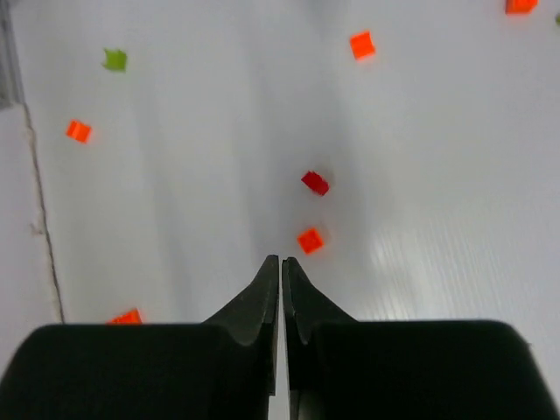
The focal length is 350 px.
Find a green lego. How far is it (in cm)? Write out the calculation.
Pixel: (115, 57)
Endpoints: (114, 71), (115, 50)
Apparent size = √((115 − 114)² + (71 − 50)²) = 21 px
Actual size ≈ 2.0 cm
Distance from the camera = focal length × actual size / apparent size = 350 × 2.0 / 21 = 33.3 cm
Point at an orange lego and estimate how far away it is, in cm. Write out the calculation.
Pixel: (360, 43)
Endpoints: (358, 33), (366, 57)
Apparent size = √((366 − 358)² + (57 − 33)²) = 25 px
Actual size ≈ 2.1 cm
Distance from the camera = focal length × actual size / apparent size = 350 × 2.1 / 25 = 29.4 cm
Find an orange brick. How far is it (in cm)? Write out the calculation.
Pixel: (310, 240)
Endpoints: (305, 231), (315, 251)
Apparent size = √((315 − 305)² + (251 − 231)²) = 22 px
Actual size ≈ 1.7 cm
Distance from the camera = focal length × actual size / apparent size = 350 × 1.7 / 22 = 27.0 cm
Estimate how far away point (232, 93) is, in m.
0.29
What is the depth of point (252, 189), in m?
0.29
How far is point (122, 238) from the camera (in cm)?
30.5
